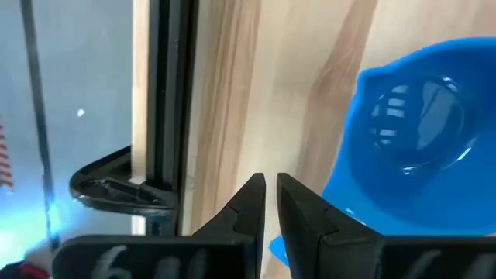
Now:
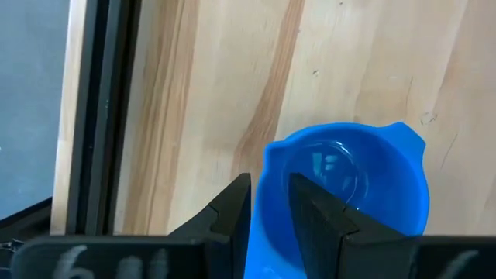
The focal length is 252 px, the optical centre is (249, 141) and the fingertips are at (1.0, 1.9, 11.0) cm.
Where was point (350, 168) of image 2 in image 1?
[455, 105]
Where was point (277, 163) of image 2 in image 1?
[371, 94]
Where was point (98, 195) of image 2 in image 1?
[172, 141]
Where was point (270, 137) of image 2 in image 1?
[352, 74]
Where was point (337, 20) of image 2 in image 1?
out of view
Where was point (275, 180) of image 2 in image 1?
[365, 118]
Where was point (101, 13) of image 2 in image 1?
out of view
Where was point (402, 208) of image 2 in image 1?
out of view
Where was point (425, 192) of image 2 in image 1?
out of view
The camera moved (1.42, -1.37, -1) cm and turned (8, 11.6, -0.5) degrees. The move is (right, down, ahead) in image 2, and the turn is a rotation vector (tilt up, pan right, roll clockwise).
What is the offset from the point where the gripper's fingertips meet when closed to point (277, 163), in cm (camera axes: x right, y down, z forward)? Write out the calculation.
In image 1: (371, 94)
Lens distortion: small
Without the rotation = (371, 94) rotated by (-8, -11.6, 0.5) degrees = (312, 133)
Parallax in x = 312 − 277 = 35 px
Pixels from centre = 312 − 249 = 63 px
Depth = (focal length × move right − pixels from centre × move ahead) ÷ parallax = (252 × 1.42 − 63 × (-1)) ÷ 35 = (357.84 − (-63)) ÷ 35 = 420.84 ÷ 35 = 12.0 cm
Right of the camera = (x − centre x) × depth ÷ focal length = (277 − 249) × 12.0 ÷ 252 = 1.3 cm
Down from the camera = (y − centre y) × depth ÷ focal length = (163 − 141) × 12.0 ÷ 252 = 1.0 cm
From the fingertips = (right, down, depth) − fingertips = (1.3, 1.0, 12.0) − (1.0, 1.9, 11.0) = (0.3, -0.9, 1.0) cm
Between the fingers? maybe
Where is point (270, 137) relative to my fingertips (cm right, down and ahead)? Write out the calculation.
In image 1: (352, 74)
Lens distortion: small
Without the rotation = (352, 74) rotated by (-8, -11.6, 0.5) degrees = (295, 114)
Parallax in x = 295 − 270 = 25 px
Pixels from centre = 295 − 249 = 46 px
Depth = (focal length × move right − pixels from centre × move ahead) ÷ parallax = (252 × 1.42 − 46 × (-1)) ÷ 25 = (357.84 − (-46)) ÷ 25 = 403.84 ÷ 25 = 16.2 cm
Right of the camera = (x − centre x) × depth ÷ focal length = (270 − 249) × 16.2 ÷ 252 = 1.3 cm
Down from the camera = (y − centre y) × depth ÷ focal length = (137 − 141) × 16.2 ÷ 252 = -0.3 cm
From the fingertips = (right, down, depth) − fingertips = (1.3, -0.3, 16.2) − (1.0, 1.9, 11.0) = (0.3, -2.2, 5.2) cm
Between the fingers? no
